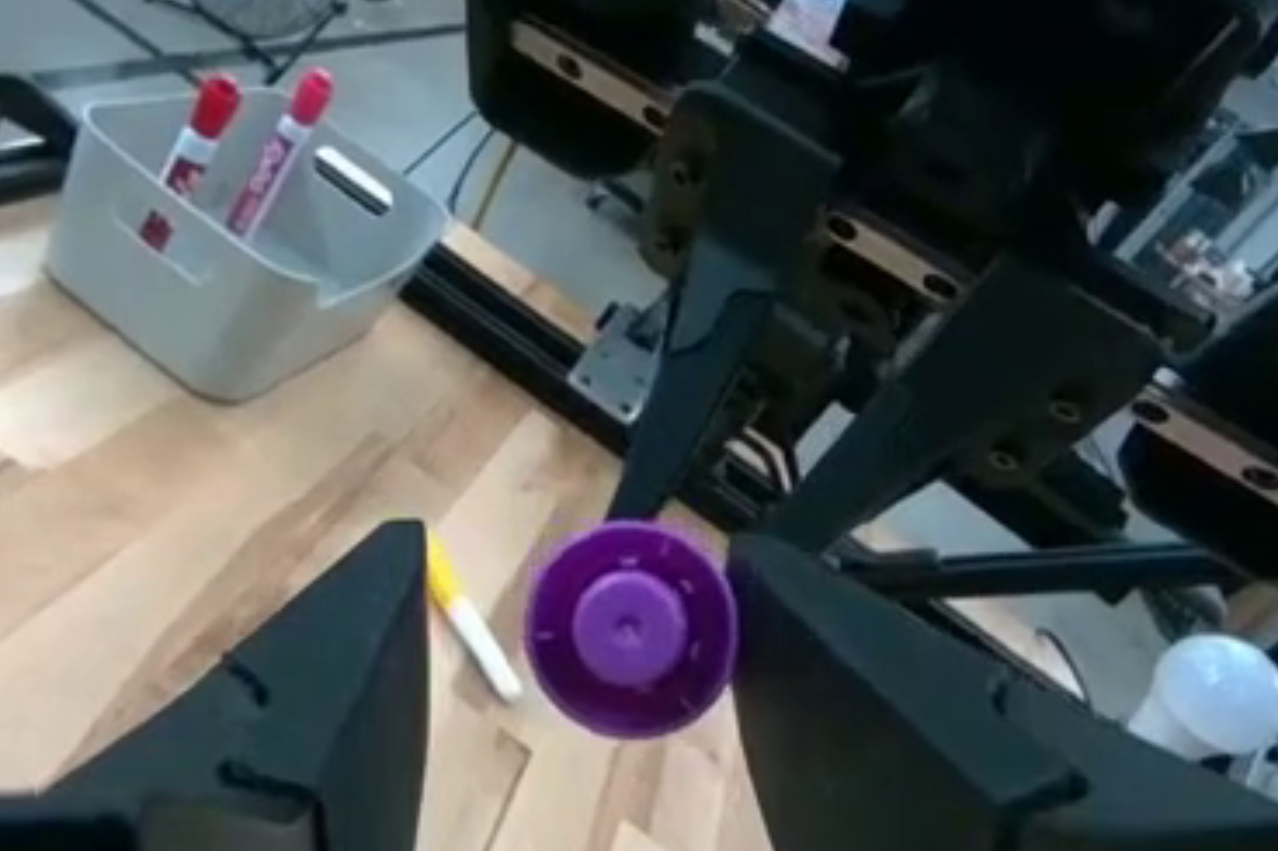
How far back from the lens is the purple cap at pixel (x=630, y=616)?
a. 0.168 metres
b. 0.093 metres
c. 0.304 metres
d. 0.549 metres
b.
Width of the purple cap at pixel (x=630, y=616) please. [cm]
1.8 centimetres.
